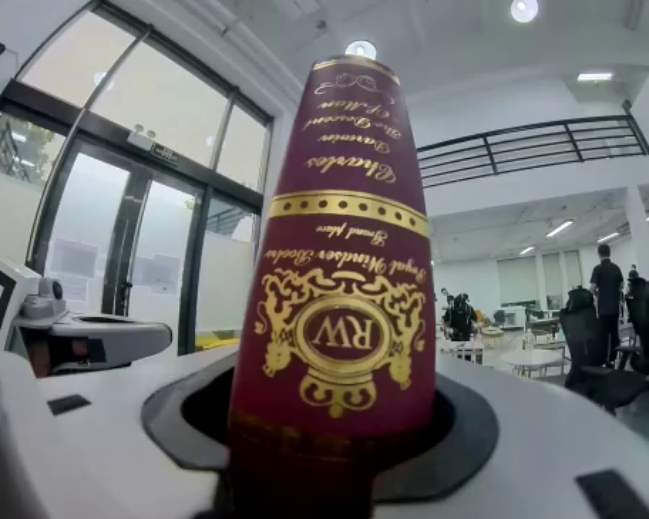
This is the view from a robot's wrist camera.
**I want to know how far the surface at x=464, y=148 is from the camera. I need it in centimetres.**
301.7 cm

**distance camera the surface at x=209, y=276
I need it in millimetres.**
2606 mm

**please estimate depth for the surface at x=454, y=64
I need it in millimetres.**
3000 mm

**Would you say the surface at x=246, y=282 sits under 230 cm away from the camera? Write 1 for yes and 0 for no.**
0

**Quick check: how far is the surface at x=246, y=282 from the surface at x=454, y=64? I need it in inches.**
228.6 in

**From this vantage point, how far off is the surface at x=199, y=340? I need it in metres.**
2.396 m

